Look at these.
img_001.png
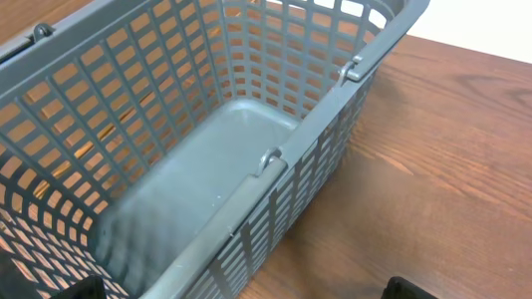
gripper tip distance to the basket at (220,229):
8.7 cm
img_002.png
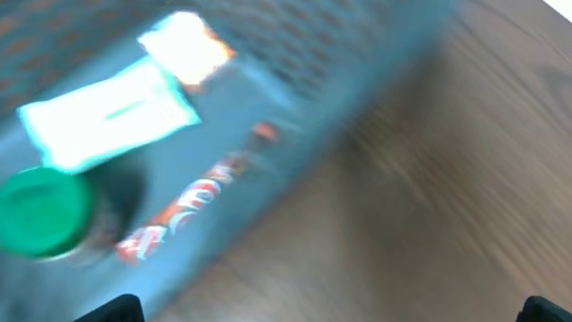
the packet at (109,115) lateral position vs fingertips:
20.5 cm to the left
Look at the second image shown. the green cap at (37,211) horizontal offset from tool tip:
20.6 cm to the left
